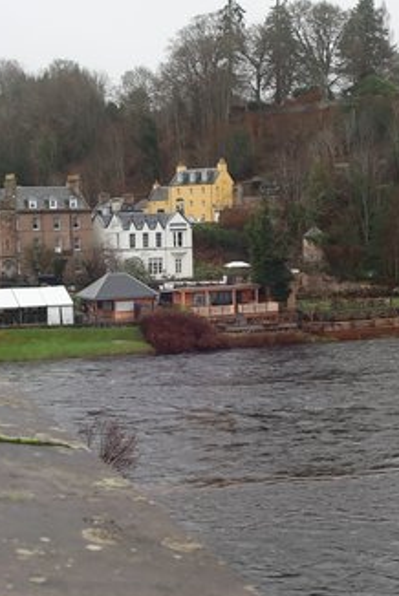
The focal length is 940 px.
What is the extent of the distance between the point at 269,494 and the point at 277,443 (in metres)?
6.07

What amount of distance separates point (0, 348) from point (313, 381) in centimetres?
2039

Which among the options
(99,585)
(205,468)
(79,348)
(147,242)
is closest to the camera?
(99,585)

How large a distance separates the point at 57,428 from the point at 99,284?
194ft

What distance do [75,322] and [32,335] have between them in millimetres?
5586

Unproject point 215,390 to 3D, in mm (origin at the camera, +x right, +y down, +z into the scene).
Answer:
(651, 3894, 39106)

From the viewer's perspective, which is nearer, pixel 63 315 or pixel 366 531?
pixel 366 531

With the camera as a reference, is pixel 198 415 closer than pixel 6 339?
Yes

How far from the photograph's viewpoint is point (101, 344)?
180ft

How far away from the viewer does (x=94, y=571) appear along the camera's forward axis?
2.67m

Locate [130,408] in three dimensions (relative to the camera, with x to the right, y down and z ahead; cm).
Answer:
(-259, 421, 3528)

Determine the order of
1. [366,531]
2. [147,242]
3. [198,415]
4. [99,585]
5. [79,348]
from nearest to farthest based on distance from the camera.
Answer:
[99,585] → [366,531] → [198,415] → [79,348] → [147,242]

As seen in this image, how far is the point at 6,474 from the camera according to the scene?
354cm

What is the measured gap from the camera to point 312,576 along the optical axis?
16000mm

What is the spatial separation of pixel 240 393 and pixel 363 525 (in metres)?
19.1

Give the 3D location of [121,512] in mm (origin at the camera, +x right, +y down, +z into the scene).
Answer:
(-274, 759, 3264)

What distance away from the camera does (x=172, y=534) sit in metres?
3.10

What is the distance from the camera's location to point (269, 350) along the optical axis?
174 ft

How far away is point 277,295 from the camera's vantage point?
66826mm

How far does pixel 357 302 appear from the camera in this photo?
2574 inches

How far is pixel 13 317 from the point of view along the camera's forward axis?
62.3 metres

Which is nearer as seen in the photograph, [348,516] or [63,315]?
[348,516]

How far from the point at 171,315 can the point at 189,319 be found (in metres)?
1.44
